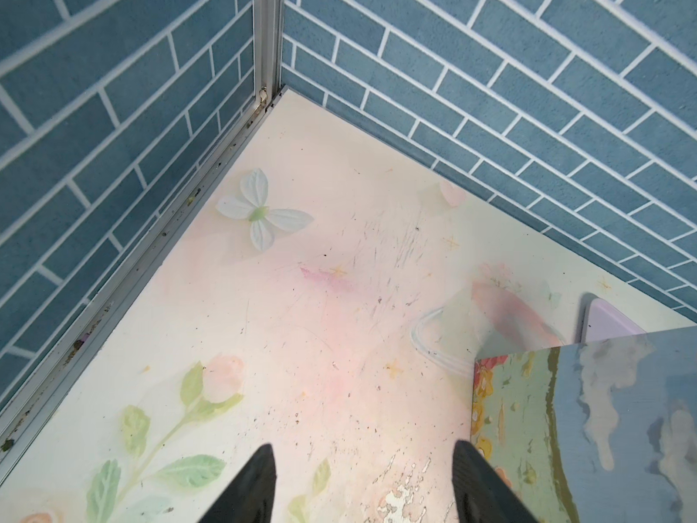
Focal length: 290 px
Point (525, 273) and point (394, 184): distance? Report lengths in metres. 0.263 m.
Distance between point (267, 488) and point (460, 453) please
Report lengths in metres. 0.056 m.
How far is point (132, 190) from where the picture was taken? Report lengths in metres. 0.350 m.
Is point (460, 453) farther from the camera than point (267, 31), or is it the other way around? Point (267, 31).
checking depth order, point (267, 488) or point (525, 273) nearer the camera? Point (267, 488).
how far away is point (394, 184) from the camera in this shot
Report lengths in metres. 0.486 m.
